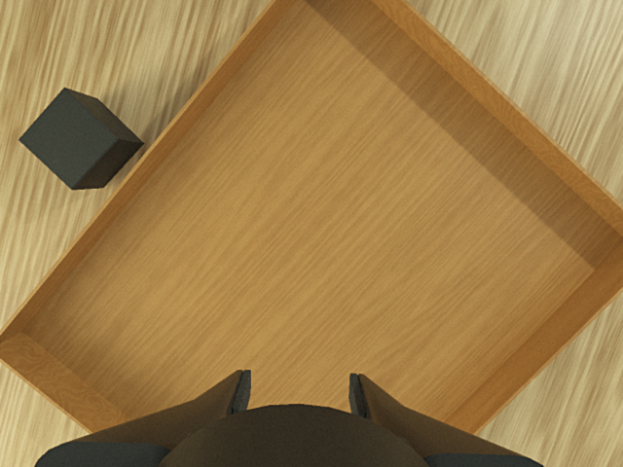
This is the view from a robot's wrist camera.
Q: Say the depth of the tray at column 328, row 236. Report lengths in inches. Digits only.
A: 11.8
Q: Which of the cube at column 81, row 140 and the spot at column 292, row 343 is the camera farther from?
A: spot at column 292, row 343
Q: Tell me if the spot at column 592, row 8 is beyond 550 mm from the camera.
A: No
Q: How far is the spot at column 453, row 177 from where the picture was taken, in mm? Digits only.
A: 294
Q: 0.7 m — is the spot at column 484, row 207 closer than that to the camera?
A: Yes
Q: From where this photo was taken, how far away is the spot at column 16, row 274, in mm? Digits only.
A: 311
